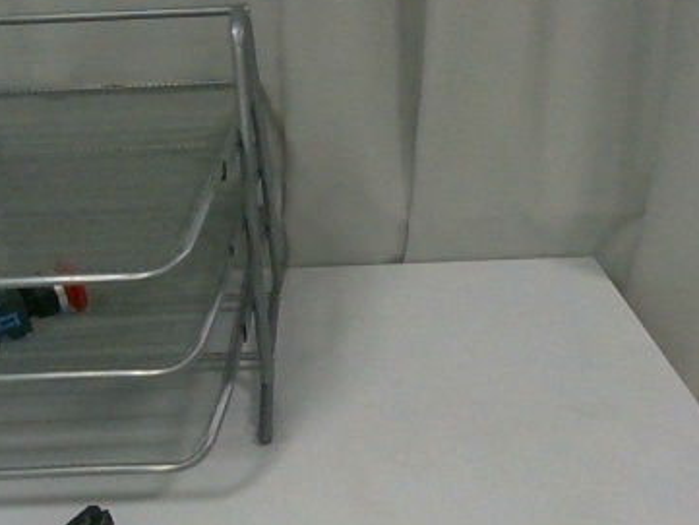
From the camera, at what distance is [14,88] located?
67.3 cm

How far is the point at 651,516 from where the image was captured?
17.93 inches

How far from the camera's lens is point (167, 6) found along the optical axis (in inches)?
25.09

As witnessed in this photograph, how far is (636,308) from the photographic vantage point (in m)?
0.741

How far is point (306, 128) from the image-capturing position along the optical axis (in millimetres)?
684

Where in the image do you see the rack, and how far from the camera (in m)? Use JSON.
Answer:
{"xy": [256, 270], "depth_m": 0.536}

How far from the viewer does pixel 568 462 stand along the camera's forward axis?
50.1 centimetres

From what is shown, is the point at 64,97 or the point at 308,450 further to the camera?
the point at 64,97

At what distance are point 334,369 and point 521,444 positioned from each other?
160mm

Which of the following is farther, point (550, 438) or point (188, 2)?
point (188, 2)

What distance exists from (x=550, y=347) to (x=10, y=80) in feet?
1.678

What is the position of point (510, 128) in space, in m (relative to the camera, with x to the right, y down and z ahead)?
(0.142, -0.117, 0.701)

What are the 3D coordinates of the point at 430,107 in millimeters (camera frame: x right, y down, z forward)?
(70, -133, 688)

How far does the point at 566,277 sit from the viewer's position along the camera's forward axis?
73.5 cm

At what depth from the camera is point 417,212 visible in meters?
0.728

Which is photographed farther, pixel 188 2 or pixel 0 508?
pixel 188 2

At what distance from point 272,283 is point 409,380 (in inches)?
6.19

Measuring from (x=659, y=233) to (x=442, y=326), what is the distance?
225 millimetres
